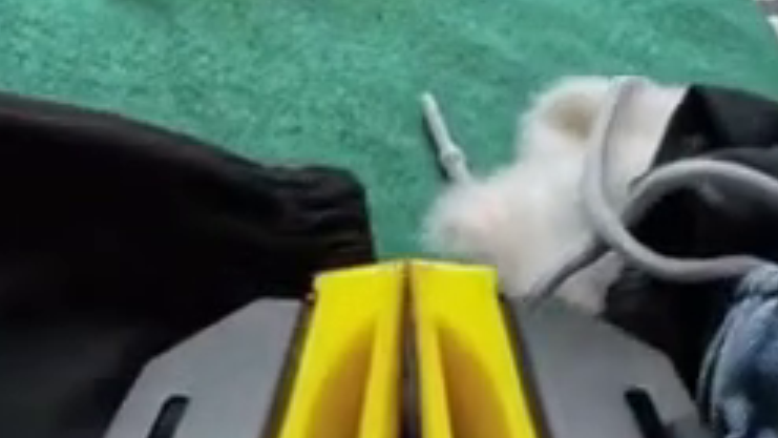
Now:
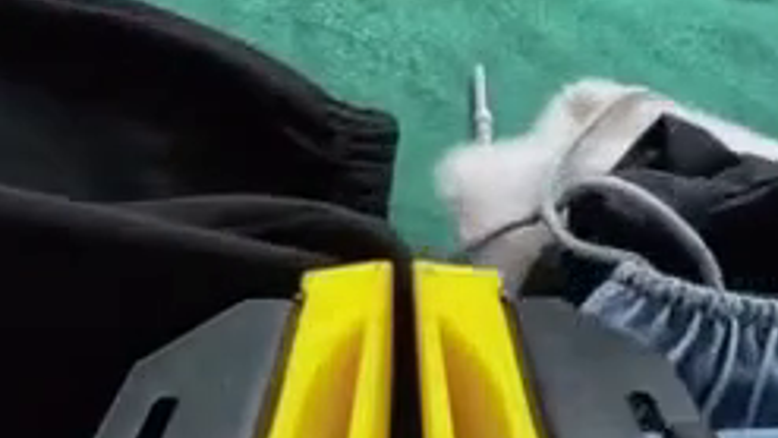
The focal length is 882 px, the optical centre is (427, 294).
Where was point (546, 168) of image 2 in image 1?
[582, 187]
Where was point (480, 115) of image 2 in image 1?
[446, 153]
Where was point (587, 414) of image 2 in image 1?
moved
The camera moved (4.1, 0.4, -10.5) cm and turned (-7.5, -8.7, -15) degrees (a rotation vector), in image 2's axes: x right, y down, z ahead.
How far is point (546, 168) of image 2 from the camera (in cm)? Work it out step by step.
Match in image 1: (582, 187)
Lens distortion: small
Corrected for the turn = (582, 187) rotated by (7.5, 8.7, 15) degrees = (769, 127)
Disparity in x = 769 − 546 = 223 px
Pixels from centre = 769 − 427 = 342 px
Depth = (focal length × move right − pixels from centre × move ahead) / disparity = (882 × 4.1 − 342 × (-10.5)) / 223 = (3616.2 − (-3591)) / 223 = 7207.2 / 223 = 32.3 cm
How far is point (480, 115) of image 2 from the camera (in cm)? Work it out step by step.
Match in image 1: (446, 153)
Lens distortion: small
Corrected for the turn = (446, 153) rotated by (7.5, 8.7, 15) degrees = (636, 57)
Disparity in x = 636 − 480 = 156 px
Pixels from centre = 636 − 427 = 209 px
Depth = (focal length × move right − pixels from centre × move ahead) / disparity = (882 × 4.1 − 209 × (-10.5)) / 156 = (3616.2 − (-2194.5)) / 156 = 5810.7 / 156 = 37.2 cm
